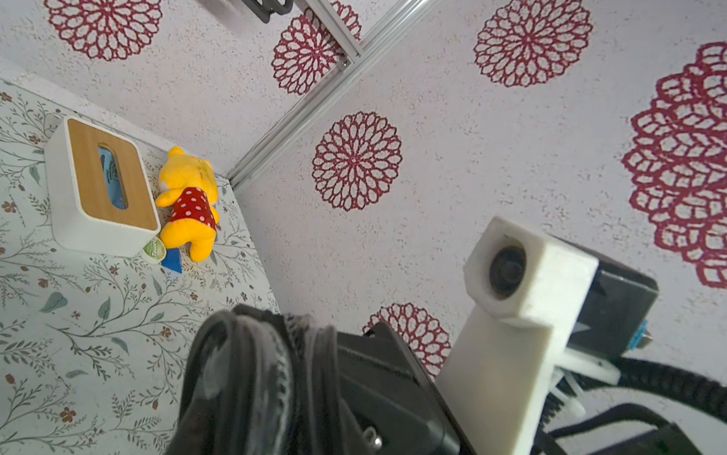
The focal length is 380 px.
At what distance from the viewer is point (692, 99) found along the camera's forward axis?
64.7cm

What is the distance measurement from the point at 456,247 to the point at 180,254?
1.589 feet

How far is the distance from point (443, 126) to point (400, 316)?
1.147 feet

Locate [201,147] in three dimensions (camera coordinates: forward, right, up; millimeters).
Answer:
(818, -378, 173)

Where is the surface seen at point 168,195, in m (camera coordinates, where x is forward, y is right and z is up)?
(0.592, -0.333, 0.051)

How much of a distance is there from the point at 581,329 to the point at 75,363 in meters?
0.431

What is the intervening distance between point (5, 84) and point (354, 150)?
64.0 cm

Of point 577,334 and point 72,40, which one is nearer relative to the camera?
point 577,334

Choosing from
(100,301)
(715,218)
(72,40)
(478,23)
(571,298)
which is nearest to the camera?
(571,298)

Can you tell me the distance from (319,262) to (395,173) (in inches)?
9.48

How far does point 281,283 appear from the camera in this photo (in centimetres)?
86.7

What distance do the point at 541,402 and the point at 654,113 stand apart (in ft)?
2.174

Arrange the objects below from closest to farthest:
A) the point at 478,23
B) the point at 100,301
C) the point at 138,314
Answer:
the point at 100,301 → the point at 138,314 → the point at 478,23

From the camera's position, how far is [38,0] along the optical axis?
437 mm

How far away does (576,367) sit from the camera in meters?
0.144

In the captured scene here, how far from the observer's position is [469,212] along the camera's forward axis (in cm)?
74.3

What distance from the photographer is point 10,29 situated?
43.9cm

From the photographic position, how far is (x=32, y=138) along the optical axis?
43.7 cm

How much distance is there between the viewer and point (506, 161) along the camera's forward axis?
731 millimetres

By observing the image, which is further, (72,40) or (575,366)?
(72,40)

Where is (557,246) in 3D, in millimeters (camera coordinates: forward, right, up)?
(139, 59, -5)

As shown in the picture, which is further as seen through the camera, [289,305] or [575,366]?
[289,305]

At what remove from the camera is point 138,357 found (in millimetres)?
417
